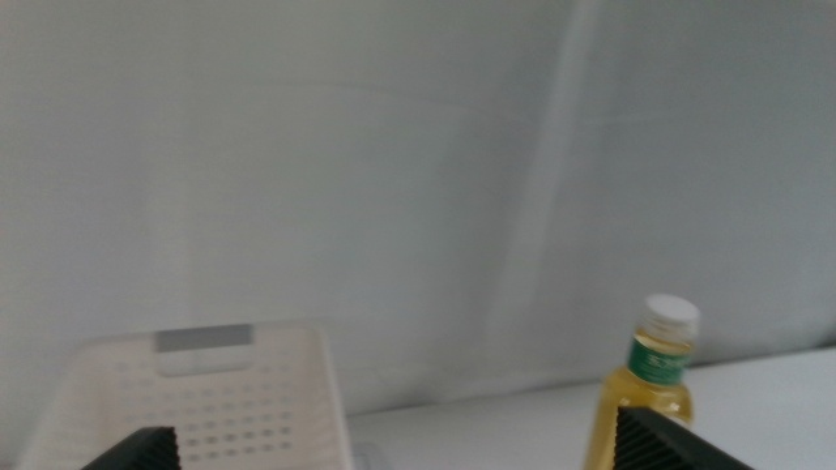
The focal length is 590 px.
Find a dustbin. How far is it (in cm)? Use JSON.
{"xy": [210, 393], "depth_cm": 49.2}
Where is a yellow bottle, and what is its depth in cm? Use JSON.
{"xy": [647, 393], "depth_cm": 39.3}
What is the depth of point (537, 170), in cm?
52.5
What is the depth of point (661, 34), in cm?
48.7
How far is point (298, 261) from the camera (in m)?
0.503
